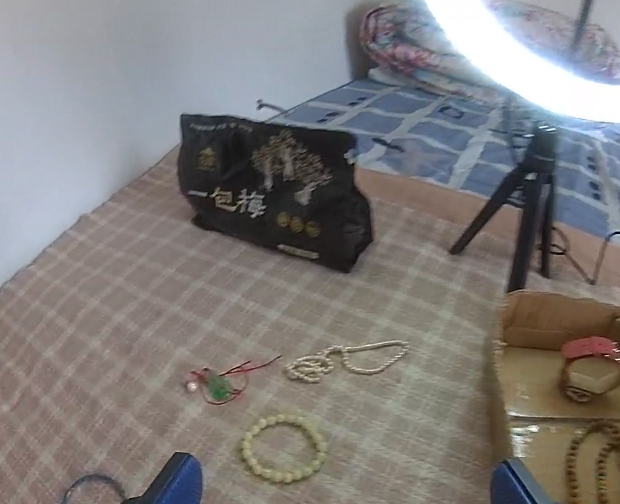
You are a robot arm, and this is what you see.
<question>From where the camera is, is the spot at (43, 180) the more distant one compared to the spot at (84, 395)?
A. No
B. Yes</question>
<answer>B</answer>
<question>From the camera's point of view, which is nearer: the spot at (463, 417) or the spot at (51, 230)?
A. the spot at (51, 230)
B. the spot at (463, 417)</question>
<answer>B</answer>
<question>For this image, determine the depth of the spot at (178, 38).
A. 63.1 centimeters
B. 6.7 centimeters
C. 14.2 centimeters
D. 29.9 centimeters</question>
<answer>A</answer>
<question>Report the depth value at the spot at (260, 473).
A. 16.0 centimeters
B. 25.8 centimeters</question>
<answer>B</answer>
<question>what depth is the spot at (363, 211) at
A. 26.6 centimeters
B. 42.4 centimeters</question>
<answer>B</answer>
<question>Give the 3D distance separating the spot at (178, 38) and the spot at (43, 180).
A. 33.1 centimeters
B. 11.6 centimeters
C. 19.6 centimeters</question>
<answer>A</answer>
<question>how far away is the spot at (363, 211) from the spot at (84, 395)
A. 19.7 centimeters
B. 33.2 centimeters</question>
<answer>B</answer>
